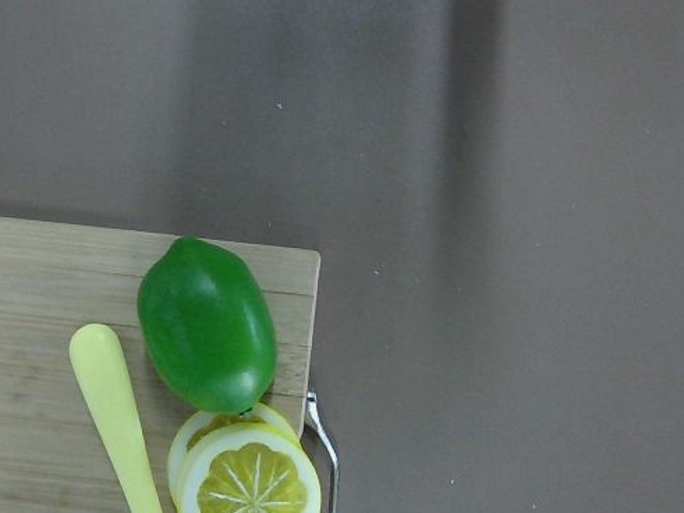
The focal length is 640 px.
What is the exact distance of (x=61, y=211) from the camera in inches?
11.70

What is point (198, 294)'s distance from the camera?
240 mm

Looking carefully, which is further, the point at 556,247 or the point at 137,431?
the point at 556,247

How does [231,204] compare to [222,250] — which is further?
[231,204]

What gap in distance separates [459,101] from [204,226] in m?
0.14

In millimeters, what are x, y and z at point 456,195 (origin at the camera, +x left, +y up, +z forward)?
(-54, 29, 310)

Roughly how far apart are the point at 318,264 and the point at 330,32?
114 mm

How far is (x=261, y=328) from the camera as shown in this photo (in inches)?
9.71

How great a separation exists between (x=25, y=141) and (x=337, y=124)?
148 millimetres

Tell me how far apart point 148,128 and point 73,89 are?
41 millimetres

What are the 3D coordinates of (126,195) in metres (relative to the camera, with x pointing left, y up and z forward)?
(0.102, 0.029, 0.300)

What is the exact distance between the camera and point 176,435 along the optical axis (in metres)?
0.28

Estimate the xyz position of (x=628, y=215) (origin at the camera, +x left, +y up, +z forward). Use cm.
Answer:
(-13.6, 2.0, 31.4)

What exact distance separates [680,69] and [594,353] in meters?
0.14

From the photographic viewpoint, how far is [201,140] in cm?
30.4

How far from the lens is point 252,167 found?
0.30m

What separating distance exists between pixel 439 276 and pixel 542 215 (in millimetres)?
57

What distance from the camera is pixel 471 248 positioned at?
30.8 centimetres

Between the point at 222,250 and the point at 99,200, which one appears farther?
the point at 99,200

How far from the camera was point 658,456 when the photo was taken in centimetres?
30.6

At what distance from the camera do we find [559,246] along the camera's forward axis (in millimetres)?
311
